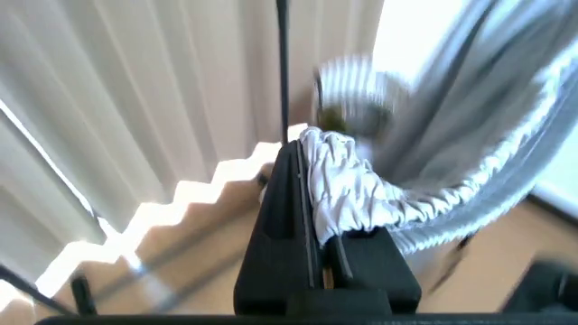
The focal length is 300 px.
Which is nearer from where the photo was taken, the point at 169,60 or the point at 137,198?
the point at 169,60

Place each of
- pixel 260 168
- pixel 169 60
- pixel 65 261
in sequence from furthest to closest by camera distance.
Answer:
1. pixel 260 168
2. pixel 65 261
3. pixel 169 60

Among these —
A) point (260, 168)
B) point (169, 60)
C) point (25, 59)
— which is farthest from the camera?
point (260, 168)

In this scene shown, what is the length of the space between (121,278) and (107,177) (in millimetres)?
343

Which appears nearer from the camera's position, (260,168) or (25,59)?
(25,59)

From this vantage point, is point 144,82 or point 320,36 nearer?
point 144,82

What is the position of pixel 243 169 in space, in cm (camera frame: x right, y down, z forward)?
(-19.0, 2.5, 128.0)

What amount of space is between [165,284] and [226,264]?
0.202 m

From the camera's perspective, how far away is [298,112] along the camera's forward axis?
1.309 m

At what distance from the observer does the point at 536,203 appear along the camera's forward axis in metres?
1.214

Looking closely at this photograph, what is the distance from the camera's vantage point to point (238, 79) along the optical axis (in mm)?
991

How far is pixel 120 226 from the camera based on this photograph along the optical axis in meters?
1.038

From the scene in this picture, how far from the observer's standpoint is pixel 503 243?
108.7 cm

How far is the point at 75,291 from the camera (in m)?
0.909

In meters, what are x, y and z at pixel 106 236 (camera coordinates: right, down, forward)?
(-0.634, 0.257, 1.018)

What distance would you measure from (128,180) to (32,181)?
24.5cm

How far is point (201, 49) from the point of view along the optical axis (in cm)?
85.9

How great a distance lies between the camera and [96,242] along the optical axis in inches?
39.50

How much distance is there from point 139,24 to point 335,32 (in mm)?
754

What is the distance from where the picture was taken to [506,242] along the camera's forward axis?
109.0 cm

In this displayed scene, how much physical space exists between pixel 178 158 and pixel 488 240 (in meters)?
1.182

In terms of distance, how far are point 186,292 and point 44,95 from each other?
680 millimetres

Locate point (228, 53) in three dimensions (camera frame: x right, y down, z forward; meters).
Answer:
(-0.182, -0.344, 0.913)
